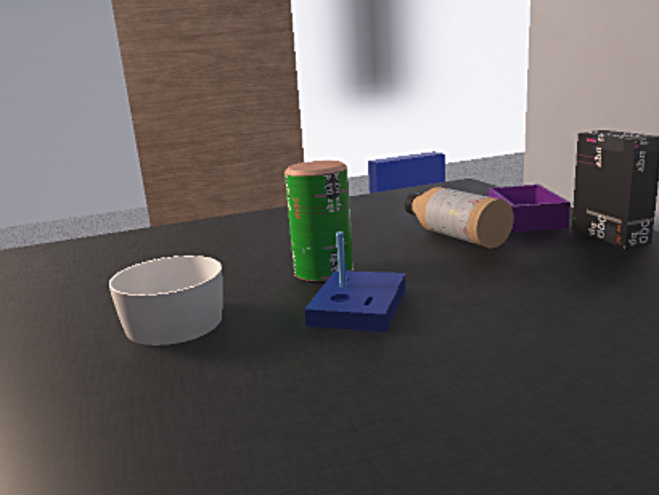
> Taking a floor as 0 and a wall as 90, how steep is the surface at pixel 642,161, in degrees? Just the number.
90
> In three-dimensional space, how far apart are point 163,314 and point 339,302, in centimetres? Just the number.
15.7
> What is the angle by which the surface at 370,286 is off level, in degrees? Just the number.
0
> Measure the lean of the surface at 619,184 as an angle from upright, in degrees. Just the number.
0
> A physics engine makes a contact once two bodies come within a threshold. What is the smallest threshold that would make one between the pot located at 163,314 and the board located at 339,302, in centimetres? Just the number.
8.1
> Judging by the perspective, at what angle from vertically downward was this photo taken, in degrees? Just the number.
72
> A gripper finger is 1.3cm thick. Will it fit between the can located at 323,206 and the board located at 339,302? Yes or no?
no
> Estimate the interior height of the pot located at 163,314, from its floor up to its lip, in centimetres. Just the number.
4.7
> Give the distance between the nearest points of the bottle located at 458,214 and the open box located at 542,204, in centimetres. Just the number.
3.0
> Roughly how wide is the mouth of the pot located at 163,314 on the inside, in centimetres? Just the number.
10.1
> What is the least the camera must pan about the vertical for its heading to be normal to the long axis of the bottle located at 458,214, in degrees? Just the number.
59
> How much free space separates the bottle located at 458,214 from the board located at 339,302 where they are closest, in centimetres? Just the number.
13.4
